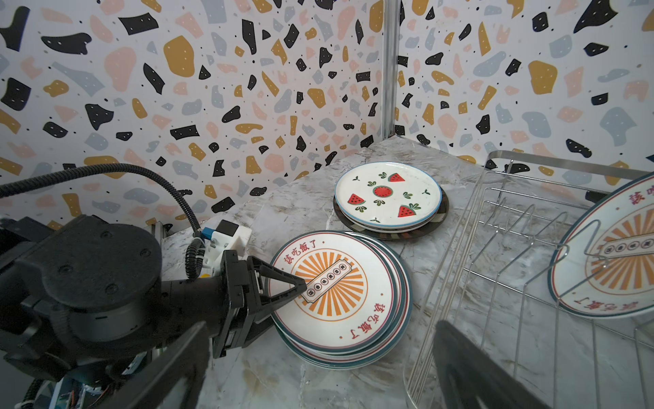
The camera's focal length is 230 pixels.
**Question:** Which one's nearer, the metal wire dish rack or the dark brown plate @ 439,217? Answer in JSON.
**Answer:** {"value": "metal wire dish rack"}

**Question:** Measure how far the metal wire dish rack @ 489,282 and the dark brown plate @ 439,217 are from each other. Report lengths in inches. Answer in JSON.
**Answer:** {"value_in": 4.6}

